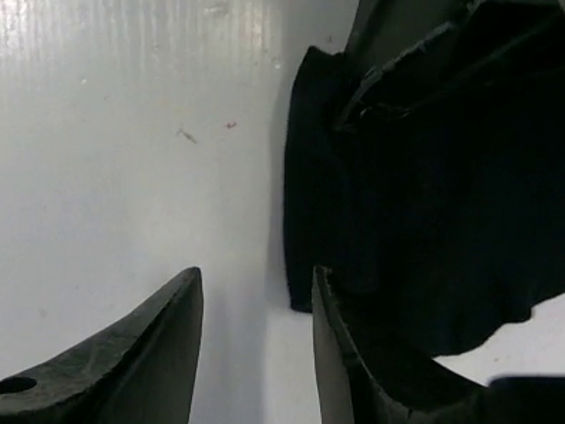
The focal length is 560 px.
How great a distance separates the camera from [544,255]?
21.1cm

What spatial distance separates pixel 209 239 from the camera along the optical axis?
0.614 ft

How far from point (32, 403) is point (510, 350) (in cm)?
19.8

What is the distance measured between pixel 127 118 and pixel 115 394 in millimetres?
117

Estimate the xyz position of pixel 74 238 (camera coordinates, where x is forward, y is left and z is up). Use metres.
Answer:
(0.178, 0.066, -0.008)

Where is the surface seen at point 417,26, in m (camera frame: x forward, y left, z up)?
(0.126, -0.030, 0.042)

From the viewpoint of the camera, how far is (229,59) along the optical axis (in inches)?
7.05

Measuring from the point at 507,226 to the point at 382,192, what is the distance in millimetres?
50

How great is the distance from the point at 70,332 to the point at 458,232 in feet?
0.449

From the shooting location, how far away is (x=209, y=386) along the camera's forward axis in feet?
0.642

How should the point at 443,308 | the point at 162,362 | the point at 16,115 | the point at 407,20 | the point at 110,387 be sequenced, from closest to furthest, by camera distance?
the point at 110,387 < the point at 162,362 < the point at 407,20 < the point at 16,115 < the point at 443,308

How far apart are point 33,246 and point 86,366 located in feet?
0.340

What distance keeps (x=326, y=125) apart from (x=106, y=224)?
0.078 metres

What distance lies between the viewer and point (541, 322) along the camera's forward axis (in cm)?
22.0

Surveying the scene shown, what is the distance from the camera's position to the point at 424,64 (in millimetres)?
145

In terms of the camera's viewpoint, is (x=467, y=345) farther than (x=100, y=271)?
Yes

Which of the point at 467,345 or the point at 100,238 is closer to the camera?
the point at 100,238

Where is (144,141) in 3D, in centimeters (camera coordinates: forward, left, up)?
(17.8, 4.4, 2.2)

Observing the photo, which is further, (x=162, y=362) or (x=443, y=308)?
(x=443, y=308)

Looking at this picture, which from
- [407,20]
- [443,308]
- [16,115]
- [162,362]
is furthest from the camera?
[443,308]

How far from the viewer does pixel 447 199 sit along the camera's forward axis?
19.7cm

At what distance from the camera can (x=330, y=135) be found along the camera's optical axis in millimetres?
182

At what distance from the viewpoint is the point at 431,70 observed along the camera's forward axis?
149 millimetres
